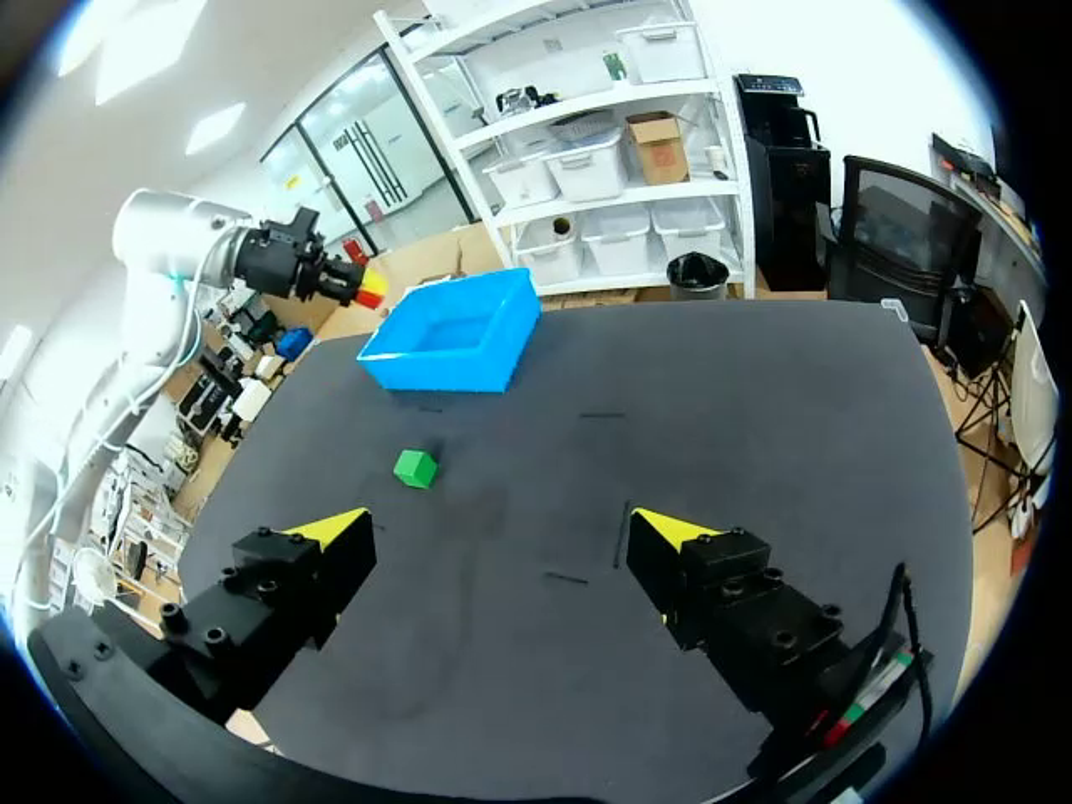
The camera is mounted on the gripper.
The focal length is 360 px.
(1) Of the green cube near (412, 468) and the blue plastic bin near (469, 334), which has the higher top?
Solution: blue plastic bin
